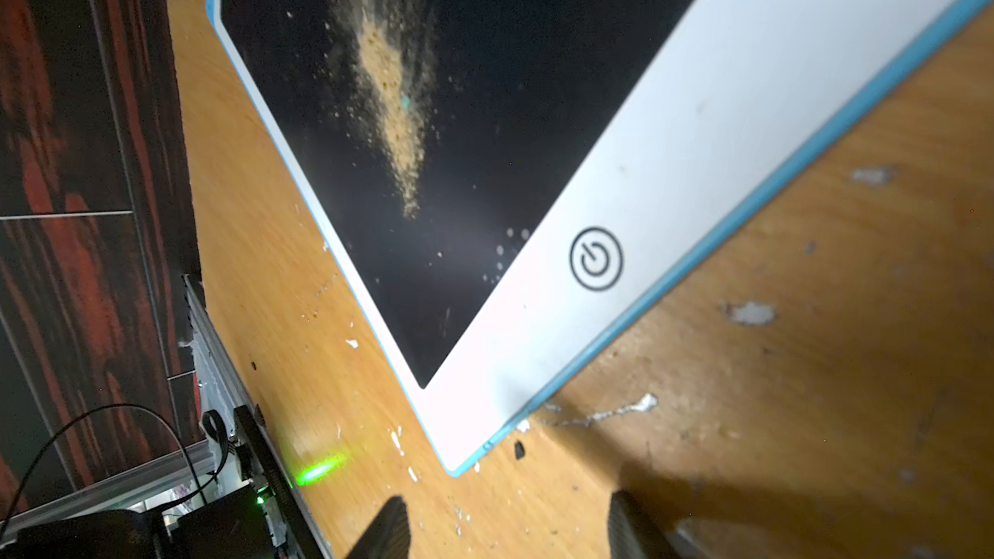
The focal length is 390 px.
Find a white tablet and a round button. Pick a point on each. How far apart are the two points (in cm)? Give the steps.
White tablet: pixel (536, 120), depth ≈ 9.0 cm
Round button: pixel (593, 252), depth ≈ 8.6 cm
Offset in the image plane ≈ 3.1 cm
Depth offset = 9.0 − 8.6 = 0.4 cm
Total distance = √(offset in the image plane² + depth offset²) = √(3.1² + 0.4²) = 3.1 cm
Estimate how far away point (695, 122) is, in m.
0.067
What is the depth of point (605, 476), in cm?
9.7
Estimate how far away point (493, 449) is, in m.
0.126
